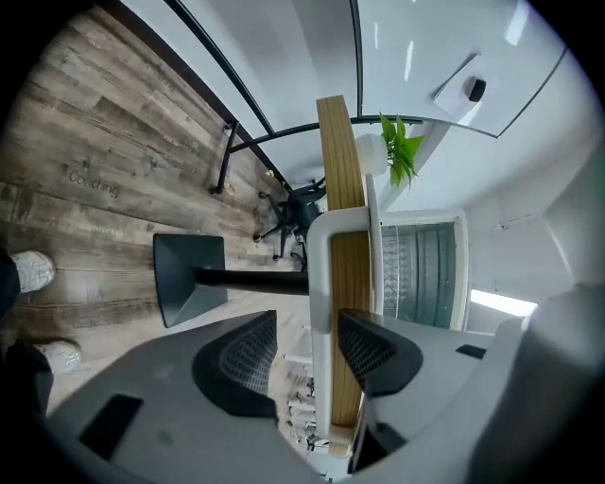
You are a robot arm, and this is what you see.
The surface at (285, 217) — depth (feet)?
4.2
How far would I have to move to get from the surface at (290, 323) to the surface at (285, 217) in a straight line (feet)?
4.3
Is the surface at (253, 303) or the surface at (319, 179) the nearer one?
surface at (253, 303)
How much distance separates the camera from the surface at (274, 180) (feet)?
4.6
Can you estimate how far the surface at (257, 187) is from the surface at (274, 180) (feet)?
1.2
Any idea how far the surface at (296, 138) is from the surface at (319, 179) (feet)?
2.1
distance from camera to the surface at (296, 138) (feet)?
3.1
